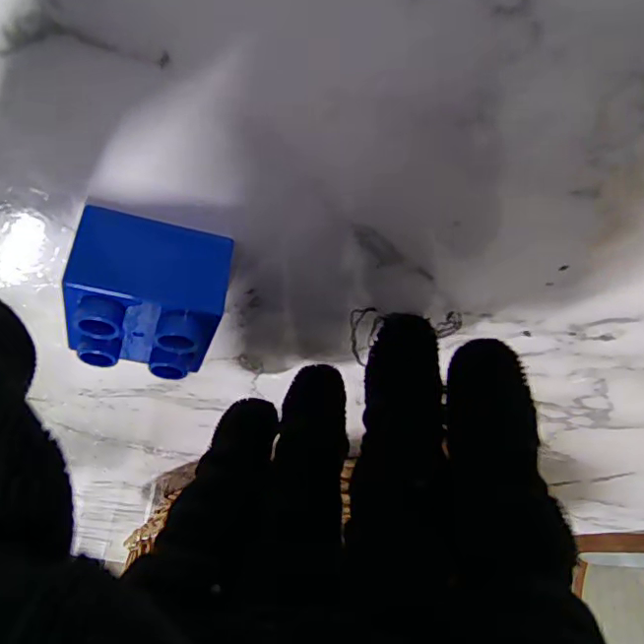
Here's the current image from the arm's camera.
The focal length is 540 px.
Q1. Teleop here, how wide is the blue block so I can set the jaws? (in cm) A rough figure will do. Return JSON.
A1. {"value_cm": 3}

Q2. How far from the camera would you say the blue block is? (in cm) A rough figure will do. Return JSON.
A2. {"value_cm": 11}

